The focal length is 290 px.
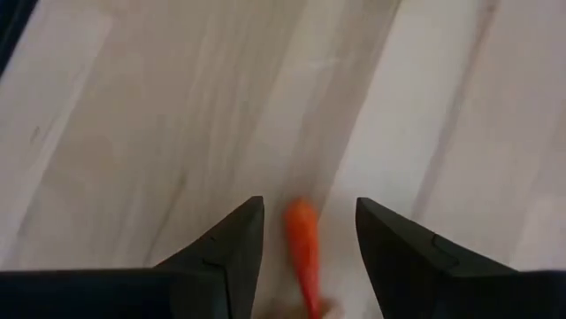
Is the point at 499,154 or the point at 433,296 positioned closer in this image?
the point at 433,296

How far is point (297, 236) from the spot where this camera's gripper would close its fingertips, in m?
0.028

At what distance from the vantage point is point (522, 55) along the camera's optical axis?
146 millimetres

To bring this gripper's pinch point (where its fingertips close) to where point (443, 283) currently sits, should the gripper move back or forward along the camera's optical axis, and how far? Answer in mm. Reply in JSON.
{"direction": "back", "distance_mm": 51}

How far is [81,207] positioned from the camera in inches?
5.65

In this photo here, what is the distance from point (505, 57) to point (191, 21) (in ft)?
0.541

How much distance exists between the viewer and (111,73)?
150 mm

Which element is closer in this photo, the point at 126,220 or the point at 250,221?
the point at 250,221

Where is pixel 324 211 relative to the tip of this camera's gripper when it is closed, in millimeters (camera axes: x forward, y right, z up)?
(32, 9, -6)

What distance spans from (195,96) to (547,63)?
18.1cm

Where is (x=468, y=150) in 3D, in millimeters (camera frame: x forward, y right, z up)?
(142, 92, 5)

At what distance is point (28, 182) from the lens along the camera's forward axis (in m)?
0.145

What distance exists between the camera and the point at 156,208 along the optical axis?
0.468ft

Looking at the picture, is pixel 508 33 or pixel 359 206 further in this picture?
pixel 508 33

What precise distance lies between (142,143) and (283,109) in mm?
74

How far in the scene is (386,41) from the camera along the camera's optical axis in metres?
0.148

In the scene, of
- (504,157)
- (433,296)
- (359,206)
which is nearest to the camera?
(433,296)

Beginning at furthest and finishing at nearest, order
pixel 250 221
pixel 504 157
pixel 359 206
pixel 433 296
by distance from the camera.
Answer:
1. pixel 504 157
2. pixel 359 206
3. pixel 250 221
4. pixel 433 296

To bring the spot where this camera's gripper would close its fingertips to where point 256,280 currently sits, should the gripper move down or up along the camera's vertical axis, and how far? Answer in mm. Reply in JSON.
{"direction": "down", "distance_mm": 22}

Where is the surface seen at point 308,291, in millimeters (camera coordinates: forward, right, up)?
(129, 11, -59)

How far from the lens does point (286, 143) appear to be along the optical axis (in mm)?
144

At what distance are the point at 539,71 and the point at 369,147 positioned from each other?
0.097 meters

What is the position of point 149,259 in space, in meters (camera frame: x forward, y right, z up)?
(0.140, -0.067, -0.048)

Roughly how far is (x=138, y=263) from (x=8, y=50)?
13.4 centimetres

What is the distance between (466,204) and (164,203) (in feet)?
0.490

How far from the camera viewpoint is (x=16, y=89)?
0.150 meters

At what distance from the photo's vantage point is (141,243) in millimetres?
141
